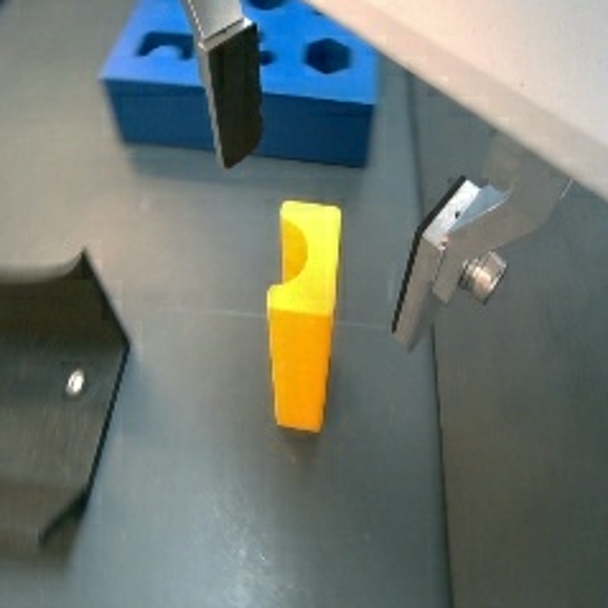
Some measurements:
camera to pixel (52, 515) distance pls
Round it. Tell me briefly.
It's roughly 20 cm from the lens.
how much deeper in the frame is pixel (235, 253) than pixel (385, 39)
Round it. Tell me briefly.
Approximately 23 cm.
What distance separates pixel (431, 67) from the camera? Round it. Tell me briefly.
Pixel (431, 67) sits about 8 cm away.
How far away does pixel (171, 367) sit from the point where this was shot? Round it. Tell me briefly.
Looks like 27 cm.
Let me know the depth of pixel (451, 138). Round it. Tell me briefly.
Maybe 33 cm.
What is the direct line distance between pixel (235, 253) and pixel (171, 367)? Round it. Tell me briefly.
Somewhere around 8 cm.
